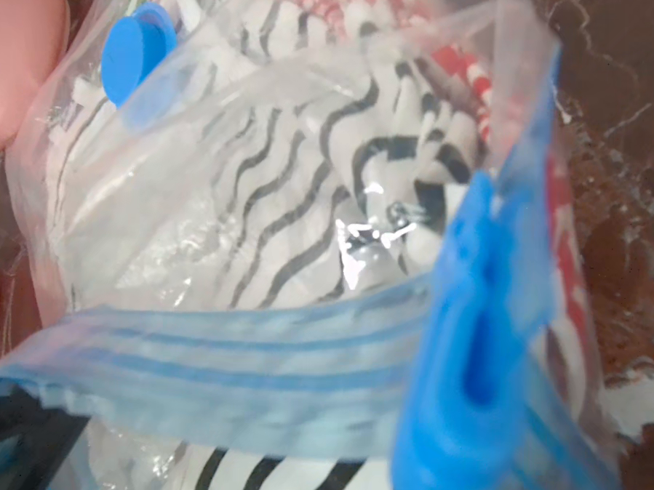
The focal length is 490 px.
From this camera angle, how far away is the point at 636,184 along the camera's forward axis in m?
0.125

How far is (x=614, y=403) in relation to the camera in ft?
0.386

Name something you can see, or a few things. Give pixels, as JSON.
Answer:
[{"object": "blue slider clip", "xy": [465, 346]}]

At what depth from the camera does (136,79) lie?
0.238m

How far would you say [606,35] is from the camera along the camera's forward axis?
0.139 meters

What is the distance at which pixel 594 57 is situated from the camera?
0.140 m

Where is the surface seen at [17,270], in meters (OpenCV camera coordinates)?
(-0.230, 0.019, 0.414)

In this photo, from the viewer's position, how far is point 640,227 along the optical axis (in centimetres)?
12.2

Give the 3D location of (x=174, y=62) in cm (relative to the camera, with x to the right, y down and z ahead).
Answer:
(-6.6, -7.6, 23.7)

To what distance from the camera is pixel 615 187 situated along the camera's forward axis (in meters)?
0.128

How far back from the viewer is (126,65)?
243mm

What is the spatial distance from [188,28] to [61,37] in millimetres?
246
